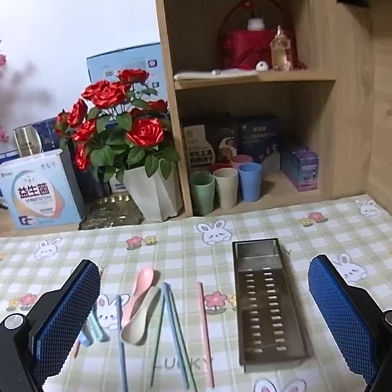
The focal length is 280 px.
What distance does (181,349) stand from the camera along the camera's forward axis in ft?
1.306

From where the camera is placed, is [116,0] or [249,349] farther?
[116,0]

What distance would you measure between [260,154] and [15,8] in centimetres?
115.4

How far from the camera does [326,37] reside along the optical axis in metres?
0.584

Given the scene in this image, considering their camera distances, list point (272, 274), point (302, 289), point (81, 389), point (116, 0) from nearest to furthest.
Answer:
point (81, 389), point (302, 289), point (272, 274), point (116, 0)

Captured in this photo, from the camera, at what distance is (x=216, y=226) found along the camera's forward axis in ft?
2.312

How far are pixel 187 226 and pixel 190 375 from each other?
0.413 metres

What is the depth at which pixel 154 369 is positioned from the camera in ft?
1.203

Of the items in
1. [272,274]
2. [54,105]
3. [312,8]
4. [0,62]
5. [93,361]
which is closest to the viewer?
[93,361]

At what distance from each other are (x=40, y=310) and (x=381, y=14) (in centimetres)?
81.5

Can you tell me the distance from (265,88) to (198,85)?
44.7cm

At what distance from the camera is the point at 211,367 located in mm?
364

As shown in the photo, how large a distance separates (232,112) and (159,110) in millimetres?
355

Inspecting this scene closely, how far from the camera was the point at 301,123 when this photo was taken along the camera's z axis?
2.935ft

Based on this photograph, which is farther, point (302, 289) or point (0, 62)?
point (0, 62)

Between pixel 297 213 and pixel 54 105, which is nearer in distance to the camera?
pixel 297 213

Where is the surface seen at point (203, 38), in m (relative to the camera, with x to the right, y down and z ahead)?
(0.021, -0.525, 0.829)

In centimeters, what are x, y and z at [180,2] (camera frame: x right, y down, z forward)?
(-5.4, -64.6, 76.7)

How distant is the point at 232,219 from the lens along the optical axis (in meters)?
0.725

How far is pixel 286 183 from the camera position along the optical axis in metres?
0.920

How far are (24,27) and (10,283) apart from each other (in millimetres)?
935

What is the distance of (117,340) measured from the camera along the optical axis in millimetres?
421

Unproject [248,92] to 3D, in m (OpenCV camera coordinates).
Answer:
(0.190, -0.370, 0.945)
